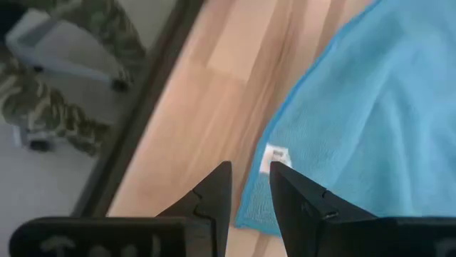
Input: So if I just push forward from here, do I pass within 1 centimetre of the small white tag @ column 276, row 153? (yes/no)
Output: no
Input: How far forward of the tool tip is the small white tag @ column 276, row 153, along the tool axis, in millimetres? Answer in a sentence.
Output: The small white tag @ column 276, row 153 lies ahead of the gripper tips, along the gripper axis, by 53 millimetres.
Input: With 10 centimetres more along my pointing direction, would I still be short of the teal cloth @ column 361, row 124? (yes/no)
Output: no
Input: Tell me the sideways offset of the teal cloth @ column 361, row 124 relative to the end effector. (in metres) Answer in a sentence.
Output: Centering the tool tip on the teal cloth @ column 361, row 124 calls for a sideways translation of 0.089 metres to the right.
